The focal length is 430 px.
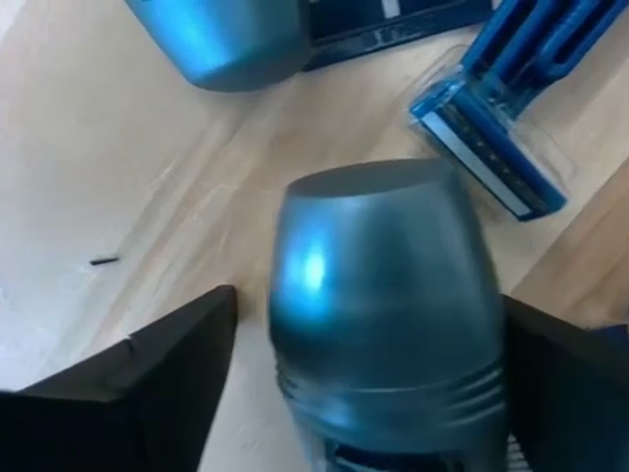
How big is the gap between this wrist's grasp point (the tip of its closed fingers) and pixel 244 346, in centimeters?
2.9

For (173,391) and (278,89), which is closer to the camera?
(173,391)

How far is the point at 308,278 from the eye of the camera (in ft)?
0.236

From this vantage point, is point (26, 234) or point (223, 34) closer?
point (223, 34)

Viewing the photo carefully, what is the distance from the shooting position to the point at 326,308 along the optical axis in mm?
70

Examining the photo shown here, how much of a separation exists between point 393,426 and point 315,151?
5.8cm

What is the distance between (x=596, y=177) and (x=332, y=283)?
0.075 metres

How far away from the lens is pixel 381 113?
0.094m

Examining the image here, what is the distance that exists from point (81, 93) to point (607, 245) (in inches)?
5.00

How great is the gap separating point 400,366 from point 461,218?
2.7cm

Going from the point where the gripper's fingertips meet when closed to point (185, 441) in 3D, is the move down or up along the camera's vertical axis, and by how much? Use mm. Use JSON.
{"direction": "down", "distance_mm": 18}

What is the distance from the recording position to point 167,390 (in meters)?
0.069

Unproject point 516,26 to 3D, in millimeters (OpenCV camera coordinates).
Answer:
(41, -43, 86)

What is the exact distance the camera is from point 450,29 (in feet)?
0.294

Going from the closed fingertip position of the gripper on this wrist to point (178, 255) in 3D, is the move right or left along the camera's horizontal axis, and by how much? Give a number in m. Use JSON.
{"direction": "left", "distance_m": 0.042}

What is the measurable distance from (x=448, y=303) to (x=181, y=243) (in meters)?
0.060

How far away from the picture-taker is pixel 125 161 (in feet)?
0.303

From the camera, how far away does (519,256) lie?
103 mm

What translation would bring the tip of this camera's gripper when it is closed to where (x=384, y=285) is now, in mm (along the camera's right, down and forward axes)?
(0, -12, -42)

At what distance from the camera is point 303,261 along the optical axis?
0.238 feet

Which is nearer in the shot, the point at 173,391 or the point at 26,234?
the point at 173,391

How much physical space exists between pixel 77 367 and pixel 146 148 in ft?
0.156

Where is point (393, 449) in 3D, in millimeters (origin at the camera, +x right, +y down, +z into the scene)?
(13, 35, 69)

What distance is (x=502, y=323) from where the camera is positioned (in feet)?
0.267

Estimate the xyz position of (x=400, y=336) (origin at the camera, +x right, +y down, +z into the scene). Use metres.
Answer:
(0.014, 0.016, 0.068)
